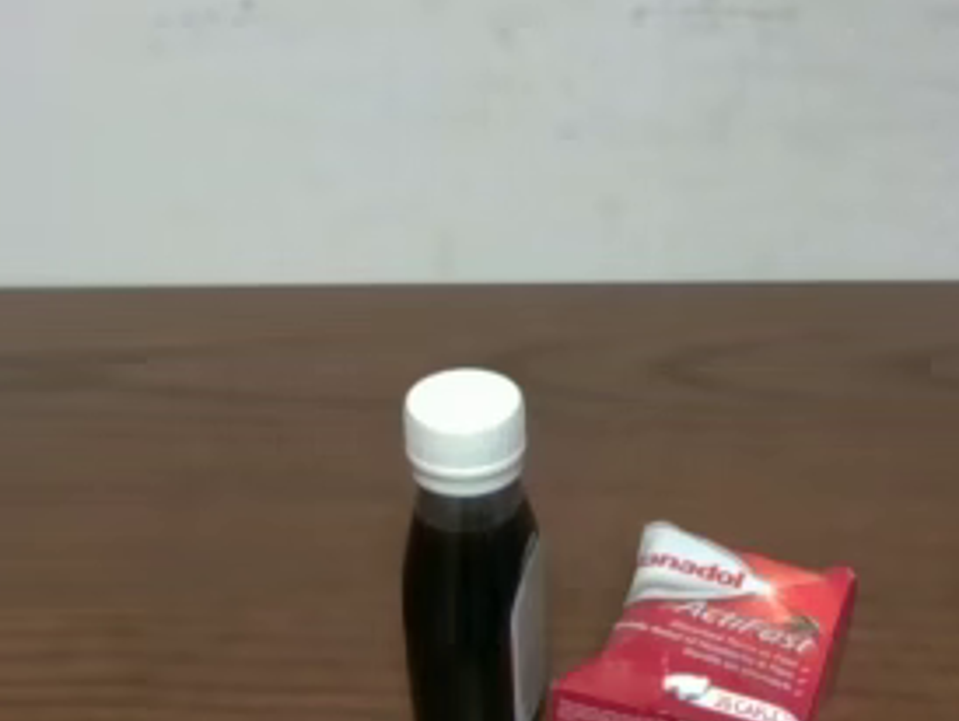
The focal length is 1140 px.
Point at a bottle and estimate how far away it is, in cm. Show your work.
Pixel: (474, 607)
Edges: (404, 572), (540, 572)
Apparent size = 540 - 404 = 136 px
Real size ~ 3.6 cm
Depth = focal length * real size / apparent size = 1140 * 3.6 / 136 = 30.2 cm
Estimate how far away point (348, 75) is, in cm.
55.7
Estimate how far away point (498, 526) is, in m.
0.286
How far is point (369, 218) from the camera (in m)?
0.598
